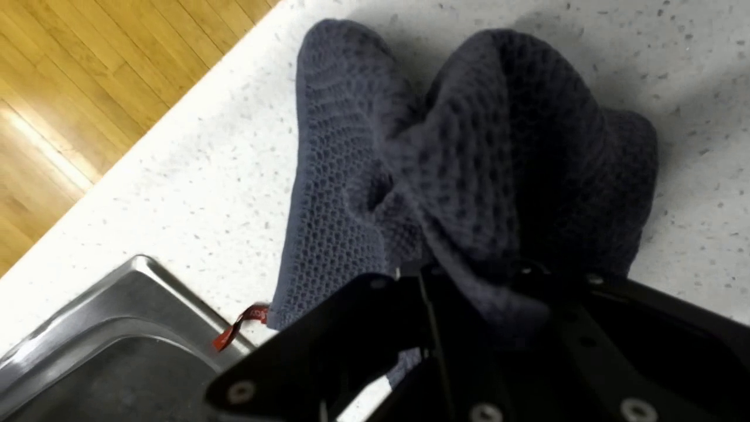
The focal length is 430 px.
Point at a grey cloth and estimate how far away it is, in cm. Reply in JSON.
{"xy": [493, 173], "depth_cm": 11.6}
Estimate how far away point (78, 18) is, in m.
1.112
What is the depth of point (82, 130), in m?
1.261
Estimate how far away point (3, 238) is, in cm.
151.4
